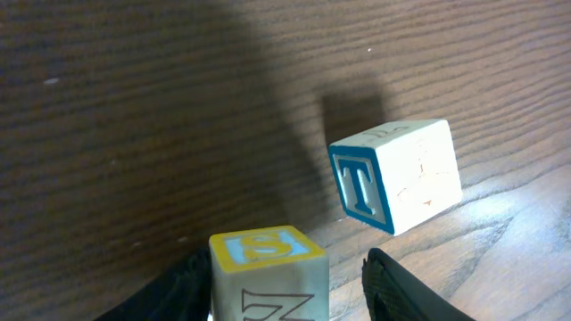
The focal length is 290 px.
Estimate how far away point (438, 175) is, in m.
0.097
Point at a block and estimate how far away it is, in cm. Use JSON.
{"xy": [393, 160], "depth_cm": 9.0}
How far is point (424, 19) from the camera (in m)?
0.128
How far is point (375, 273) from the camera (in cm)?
8.3
